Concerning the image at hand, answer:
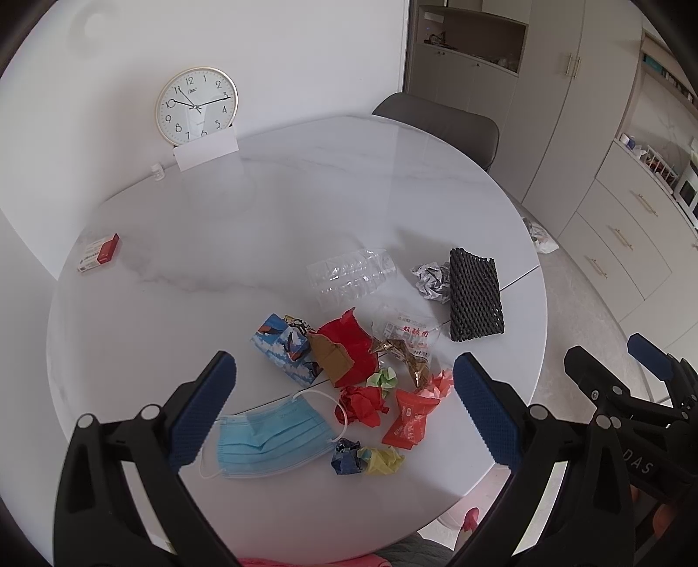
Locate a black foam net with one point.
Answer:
(476,294)

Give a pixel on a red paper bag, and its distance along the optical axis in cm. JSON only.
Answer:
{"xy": [349, 345], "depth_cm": 32.2}

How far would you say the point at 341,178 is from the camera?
0.58 metres

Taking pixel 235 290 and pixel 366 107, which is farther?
pixel 366 107

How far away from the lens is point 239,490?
24.4cm

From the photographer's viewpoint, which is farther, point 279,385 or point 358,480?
point 279,385

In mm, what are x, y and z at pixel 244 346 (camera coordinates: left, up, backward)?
(140, -86, -357)

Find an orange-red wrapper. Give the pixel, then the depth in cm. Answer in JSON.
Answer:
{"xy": [410, 421], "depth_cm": 27.7}

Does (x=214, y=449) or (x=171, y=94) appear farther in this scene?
(x=171, y=94)

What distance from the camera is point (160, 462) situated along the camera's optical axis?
0.04m

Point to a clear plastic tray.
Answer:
[349, 274]

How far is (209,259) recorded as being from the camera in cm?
44.6

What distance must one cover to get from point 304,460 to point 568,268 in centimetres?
198.5

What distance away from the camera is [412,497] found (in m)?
0.24

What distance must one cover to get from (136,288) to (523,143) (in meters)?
2.20

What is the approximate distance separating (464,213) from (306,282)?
0.36m

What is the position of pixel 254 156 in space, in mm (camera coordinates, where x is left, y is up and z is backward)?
(242, 353, -648)

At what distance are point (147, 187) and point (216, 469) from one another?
2.504 ft

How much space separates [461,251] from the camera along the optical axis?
36.1 cm

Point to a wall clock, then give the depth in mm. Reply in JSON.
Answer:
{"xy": [196, 104], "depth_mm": 545}

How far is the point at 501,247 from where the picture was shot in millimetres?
464

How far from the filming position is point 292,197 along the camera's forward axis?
21.25 inches

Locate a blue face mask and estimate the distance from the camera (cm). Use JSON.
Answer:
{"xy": [271, 441], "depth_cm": 25.5}
